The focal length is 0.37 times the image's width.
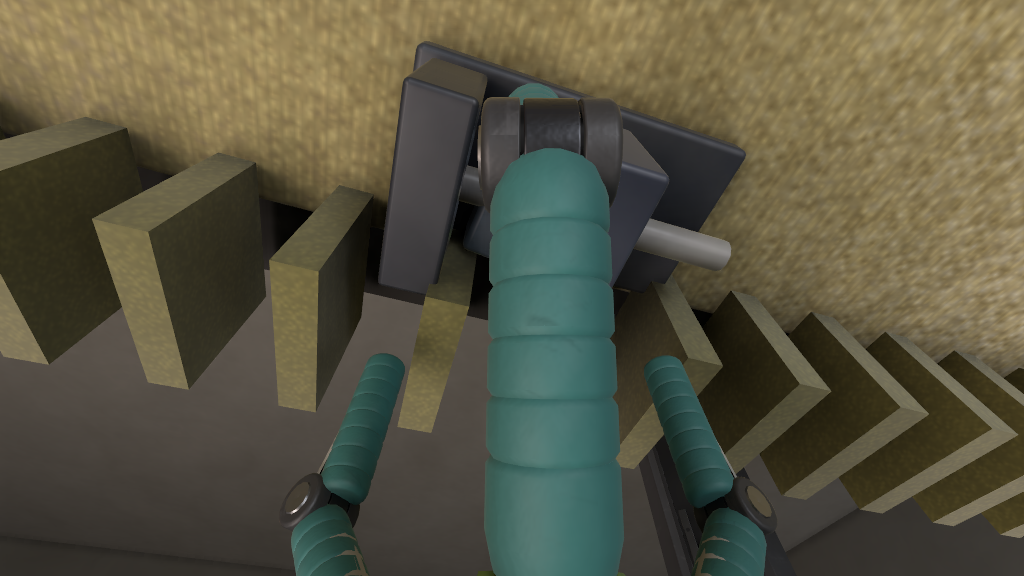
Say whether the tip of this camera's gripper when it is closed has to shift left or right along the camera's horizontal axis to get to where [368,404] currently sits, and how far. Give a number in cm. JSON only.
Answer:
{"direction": "left", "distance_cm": 4.9}

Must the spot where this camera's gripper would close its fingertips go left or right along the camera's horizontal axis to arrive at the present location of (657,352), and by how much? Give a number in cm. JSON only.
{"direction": "right", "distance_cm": 6.2}

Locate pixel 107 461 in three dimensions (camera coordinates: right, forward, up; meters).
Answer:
(-1.810, 1.808, -0.777)

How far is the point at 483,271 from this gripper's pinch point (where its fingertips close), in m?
0.118

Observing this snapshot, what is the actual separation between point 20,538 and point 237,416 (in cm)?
199.8

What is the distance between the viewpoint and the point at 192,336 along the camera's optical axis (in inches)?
6.62

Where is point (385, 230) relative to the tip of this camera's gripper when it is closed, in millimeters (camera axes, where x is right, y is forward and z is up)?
(-48, 8, 24)

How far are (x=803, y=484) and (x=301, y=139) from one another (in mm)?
305

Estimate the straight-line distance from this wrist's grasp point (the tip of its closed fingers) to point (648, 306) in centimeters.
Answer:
9.6

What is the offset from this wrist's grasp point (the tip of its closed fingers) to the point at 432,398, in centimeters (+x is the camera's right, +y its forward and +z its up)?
(-4.0, 4.7, -4.4)

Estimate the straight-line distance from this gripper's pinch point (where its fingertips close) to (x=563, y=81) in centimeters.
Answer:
9.6

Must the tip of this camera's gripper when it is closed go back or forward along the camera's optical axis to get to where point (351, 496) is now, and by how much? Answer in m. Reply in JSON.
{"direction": "back", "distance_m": 0.021}

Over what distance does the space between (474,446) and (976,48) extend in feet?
5.829

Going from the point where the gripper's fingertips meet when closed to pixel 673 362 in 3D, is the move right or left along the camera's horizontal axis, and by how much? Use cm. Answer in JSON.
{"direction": "right", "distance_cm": 5.1}

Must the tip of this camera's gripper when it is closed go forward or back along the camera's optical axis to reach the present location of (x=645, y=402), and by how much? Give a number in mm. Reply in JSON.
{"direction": "forward", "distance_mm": 53}

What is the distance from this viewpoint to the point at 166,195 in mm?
147

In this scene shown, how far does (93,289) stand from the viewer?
179mm

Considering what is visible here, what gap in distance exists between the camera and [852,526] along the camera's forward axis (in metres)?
2.012

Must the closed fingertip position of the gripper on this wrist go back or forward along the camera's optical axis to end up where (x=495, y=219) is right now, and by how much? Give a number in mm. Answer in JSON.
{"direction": "back", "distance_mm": 86}

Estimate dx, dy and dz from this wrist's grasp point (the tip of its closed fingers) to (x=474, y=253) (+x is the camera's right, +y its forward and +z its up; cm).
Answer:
(-2.1, 4.6, 2.0)
